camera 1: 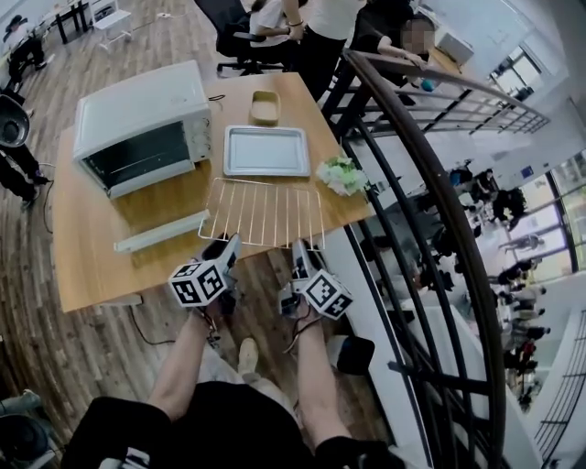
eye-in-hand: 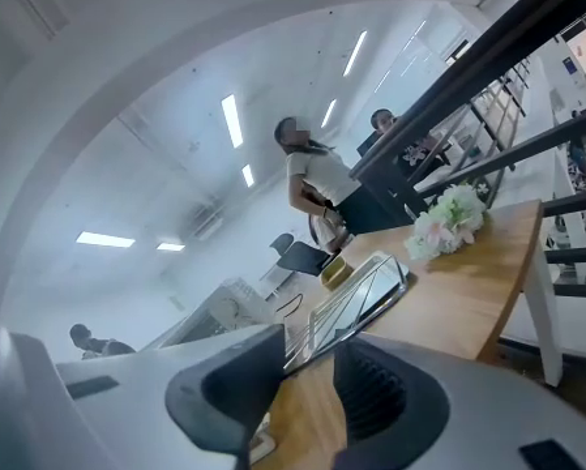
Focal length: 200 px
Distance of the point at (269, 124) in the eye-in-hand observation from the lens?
14.3 feet

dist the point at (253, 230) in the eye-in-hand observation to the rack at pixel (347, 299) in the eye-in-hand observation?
17.1 feet

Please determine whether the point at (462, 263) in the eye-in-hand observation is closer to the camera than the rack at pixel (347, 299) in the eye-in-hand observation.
yes

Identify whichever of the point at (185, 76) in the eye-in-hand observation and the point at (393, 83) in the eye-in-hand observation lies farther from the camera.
the point at (393, 83) in the eye-in-hand observation

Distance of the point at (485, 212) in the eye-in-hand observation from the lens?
0.9 feet

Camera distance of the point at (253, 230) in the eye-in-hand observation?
18.2 feet

